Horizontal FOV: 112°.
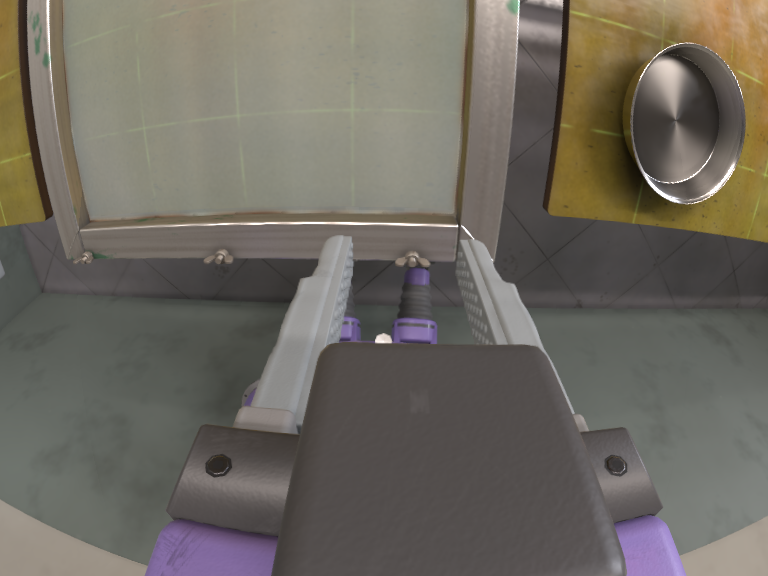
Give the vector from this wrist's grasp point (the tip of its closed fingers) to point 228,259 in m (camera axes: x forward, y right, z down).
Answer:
(0.156, -0.145, -0.011)

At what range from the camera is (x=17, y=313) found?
136.9cm

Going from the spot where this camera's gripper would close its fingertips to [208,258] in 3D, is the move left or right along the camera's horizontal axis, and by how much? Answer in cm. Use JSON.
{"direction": "left", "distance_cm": 16.6}

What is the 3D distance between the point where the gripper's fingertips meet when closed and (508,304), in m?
0.061

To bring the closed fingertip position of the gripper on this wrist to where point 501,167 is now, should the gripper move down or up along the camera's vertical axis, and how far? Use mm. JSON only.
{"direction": "up", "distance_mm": 82}

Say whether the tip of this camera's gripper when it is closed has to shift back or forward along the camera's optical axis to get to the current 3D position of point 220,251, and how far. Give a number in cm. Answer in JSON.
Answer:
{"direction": "forward", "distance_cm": 15.9}

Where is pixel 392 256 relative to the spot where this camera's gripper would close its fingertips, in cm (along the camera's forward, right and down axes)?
(16.9, -0.2, -1.3)

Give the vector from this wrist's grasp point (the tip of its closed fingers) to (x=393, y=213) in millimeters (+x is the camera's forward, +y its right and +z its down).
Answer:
(172, -1, -51)

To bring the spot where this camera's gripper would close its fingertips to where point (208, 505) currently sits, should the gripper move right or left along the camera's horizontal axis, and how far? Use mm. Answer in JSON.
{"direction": "left", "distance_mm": 36}

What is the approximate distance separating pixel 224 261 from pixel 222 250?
0.010 metres

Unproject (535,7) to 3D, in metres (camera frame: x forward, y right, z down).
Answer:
(0.965, 0.486, -0.900)

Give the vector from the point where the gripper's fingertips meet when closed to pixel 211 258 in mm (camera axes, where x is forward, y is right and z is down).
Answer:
(157, -163, -12)

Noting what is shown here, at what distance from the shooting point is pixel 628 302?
1518mm

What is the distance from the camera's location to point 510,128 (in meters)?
0.278

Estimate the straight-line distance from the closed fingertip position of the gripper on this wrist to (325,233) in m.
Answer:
0.172

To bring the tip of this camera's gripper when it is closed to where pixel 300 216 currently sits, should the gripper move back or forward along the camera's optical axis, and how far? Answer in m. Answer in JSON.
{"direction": "forward", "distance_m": 0.165}

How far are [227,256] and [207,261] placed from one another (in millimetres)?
19

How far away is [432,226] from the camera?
32.2 cm

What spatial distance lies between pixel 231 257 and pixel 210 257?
0.021 meters

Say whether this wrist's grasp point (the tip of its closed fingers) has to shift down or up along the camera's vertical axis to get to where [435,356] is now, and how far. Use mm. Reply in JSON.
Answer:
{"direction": "down", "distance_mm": 23}
